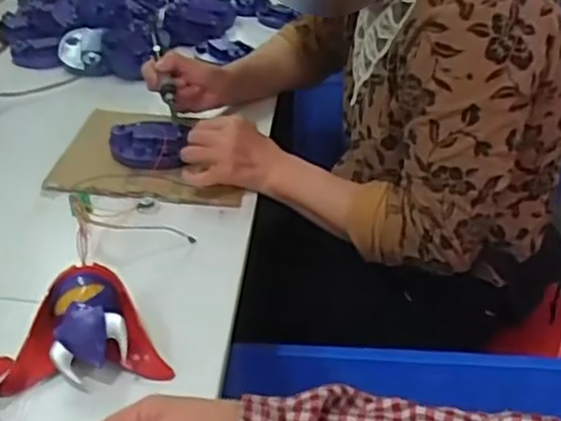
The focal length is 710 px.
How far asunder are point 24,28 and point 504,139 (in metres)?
0.824

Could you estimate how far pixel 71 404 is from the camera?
0.527 meters

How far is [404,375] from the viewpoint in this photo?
0.793 m

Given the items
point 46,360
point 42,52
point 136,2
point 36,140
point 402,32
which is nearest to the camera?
point 46,360

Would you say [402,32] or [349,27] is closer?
[402,32]

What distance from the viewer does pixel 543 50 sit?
684 millimetres

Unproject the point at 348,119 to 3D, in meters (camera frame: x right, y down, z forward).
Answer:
(0.089, -0.119, 0.926)

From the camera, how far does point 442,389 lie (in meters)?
0.797

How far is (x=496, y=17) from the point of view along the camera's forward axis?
65.0cm

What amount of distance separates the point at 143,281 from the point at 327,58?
469 millimetres

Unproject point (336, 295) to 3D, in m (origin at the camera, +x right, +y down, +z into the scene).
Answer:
(0.068, 0.104, 0.864)

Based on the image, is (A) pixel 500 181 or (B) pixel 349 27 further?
(B) pixel 349 27

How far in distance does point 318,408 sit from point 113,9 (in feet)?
2.970

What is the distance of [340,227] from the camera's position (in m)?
0.783

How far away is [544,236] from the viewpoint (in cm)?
84.6

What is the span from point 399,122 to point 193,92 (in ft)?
0.949

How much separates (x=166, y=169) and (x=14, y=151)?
0.234 meters

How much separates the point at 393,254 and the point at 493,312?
0.235m

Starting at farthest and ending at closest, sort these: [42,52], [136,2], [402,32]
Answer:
[136,2] → [42,52] → [402,32]

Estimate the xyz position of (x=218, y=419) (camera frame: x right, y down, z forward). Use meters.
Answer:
(-0.037, 0.126, 0.424)

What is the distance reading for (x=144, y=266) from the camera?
2.303 feet

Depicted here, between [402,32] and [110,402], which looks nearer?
[110,402]

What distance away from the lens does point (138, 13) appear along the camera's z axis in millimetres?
1246
